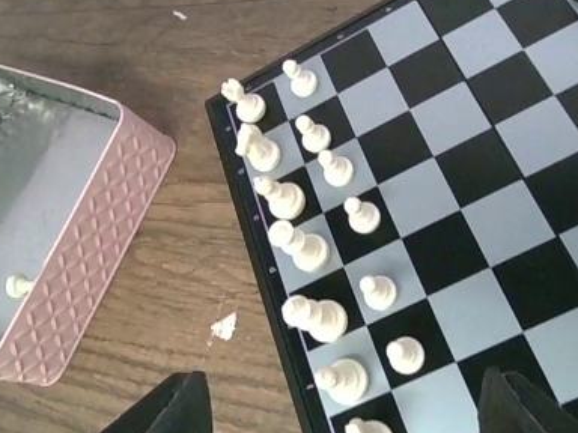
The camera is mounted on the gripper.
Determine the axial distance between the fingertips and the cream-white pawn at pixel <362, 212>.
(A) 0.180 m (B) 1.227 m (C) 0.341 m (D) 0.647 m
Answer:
A
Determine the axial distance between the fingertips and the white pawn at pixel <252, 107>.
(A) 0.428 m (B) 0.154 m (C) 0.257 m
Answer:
C
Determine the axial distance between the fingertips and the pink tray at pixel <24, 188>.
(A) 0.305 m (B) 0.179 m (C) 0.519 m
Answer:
A
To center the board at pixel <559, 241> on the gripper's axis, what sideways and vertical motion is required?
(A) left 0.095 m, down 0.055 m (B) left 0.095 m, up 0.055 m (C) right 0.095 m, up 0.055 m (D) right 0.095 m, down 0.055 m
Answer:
D
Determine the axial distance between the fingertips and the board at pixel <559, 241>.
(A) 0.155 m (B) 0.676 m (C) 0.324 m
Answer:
A
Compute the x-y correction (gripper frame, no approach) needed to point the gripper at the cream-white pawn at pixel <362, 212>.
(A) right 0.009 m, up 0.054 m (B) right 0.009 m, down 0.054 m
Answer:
B
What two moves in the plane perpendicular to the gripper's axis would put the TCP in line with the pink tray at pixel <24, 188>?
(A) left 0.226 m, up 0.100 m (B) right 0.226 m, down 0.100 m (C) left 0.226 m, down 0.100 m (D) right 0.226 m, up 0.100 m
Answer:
C
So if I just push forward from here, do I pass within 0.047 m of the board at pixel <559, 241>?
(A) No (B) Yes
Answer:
A
